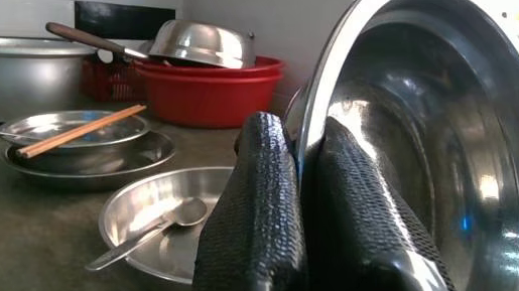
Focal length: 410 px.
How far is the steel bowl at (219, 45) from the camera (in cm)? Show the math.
Physical size ~ 17.4 cm
Endpoints: (157, 36), (253, 51)
Size in pixels = sqrt((253 - 157)**2 + (51 - 36)**2) = 97 px
Distance = focal length * physical size / size in pixels = 410 * 17.4 / 97 = 73.5 cm
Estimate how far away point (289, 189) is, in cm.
6.6
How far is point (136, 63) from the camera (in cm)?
67.7
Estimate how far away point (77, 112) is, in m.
0.53
